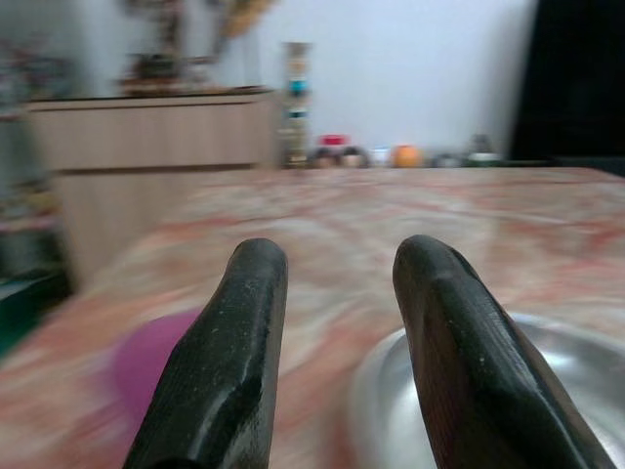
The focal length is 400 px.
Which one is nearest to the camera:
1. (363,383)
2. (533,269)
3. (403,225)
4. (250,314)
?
(250,314)

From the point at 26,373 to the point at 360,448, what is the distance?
10.06 inches

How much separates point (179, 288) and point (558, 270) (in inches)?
15.79

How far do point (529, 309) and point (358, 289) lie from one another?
15.5 cm

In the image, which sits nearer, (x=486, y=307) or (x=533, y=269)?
(x=486, y=307)

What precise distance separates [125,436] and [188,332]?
0.222 metres

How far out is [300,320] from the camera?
34.4cm

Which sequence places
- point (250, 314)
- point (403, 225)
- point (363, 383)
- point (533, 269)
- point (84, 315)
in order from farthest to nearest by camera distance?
point (403, 225) > point (533, 269) > point (84, 315) > point (363, 383) > point (250, 314)

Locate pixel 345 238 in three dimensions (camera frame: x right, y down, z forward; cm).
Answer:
(3.7, 0.5, 51.6)

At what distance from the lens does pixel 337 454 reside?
0.220m

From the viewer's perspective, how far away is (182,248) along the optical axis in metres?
0.501

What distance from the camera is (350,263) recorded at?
448mm

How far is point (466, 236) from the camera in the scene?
51.5cm

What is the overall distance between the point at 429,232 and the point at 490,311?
0.477m

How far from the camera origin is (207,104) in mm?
939

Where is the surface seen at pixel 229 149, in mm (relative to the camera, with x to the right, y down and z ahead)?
(-219, -212, 988)

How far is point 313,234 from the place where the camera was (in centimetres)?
53.3

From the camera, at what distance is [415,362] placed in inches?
3.62

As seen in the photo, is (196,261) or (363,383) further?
(196,261)

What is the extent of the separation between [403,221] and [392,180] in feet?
0.952

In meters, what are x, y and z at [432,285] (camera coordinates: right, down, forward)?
(0.023, 0.010, 0.079)

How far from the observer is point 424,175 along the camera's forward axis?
875 mm

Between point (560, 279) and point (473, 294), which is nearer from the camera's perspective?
point (473, 294)
